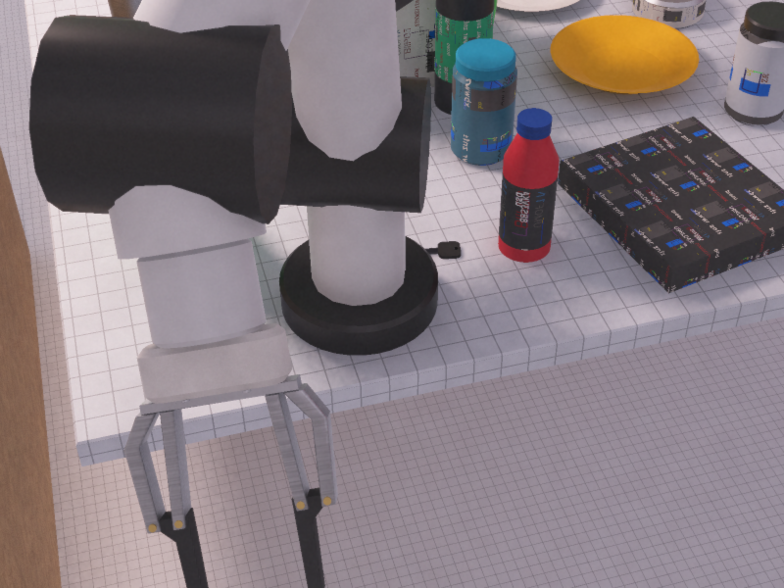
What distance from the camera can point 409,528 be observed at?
174.4cm

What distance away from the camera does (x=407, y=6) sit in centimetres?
127.7

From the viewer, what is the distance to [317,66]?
0.834 metres

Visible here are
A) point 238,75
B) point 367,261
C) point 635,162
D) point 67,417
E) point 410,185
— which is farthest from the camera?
point 67,417

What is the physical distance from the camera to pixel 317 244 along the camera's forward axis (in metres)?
1.020

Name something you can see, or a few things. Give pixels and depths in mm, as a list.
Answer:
- jar (758, 67): 1242 mm
- box (678, 202): 1152 mm

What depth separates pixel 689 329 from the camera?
109.6 centimetres

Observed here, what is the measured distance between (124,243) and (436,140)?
2.214ft

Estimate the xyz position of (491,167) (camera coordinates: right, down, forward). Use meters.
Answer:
(0.101, -0.129, 1.246)

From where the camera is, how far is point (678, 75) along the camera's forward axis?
133.9 cm

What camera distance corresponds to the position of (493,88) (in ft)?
3.868

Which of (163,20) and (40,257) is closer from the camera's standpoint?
(163,20)

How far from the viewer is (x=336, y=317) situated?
103.5cm

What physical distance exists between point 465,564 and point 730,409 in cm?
51.3

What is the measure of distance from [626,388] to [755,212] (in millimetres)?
830

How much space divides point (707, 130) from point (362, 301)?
0.431 metres

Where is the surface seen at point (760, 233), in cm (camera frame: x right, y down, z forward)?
(33.7, -5.5, 111.7)

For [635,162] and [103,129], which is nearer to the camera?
[103,129]
